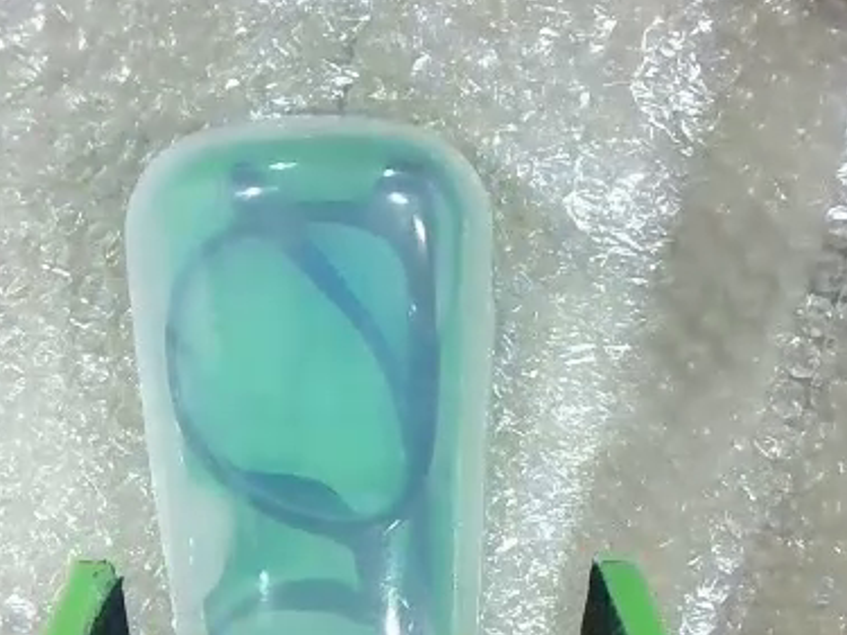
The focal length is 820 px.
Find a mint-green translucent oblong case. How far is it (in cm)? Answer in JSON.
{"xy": [310, 249], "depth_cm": 13.7}
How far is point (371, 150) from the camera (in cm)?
13.4
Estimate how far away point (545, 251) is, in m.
0.16
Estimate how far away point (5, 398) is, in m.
0.15
